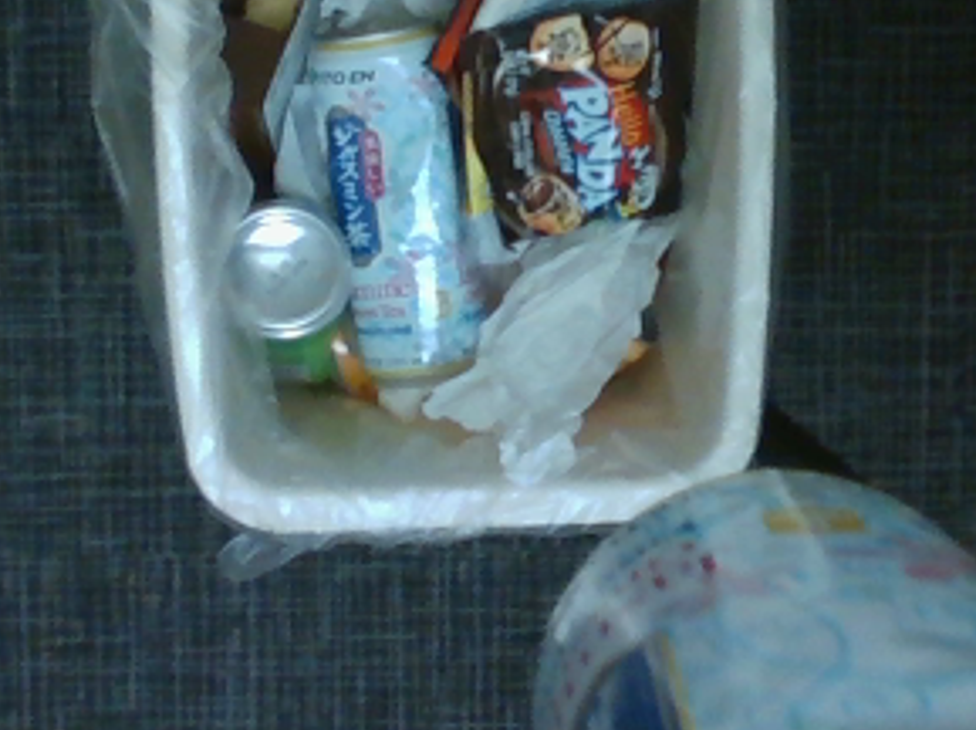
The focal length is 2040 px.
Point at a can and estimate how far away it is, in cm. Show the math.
Pixel: (386, 116)
Endpoints: (363, 38), (438, 371)
Size in the image = sqrt((438 - 363)^2 + (371 - 38)^2) = 341 px
Physical size: about 11.8 cm
Distance from the camera = focal length * physical size / size in the image = 2040 * 11.8 / 341 = 70.6 cm
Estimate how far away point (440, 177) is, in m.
0.69
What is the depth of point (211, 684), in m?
0.86
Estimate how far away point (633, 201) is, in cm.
69.0
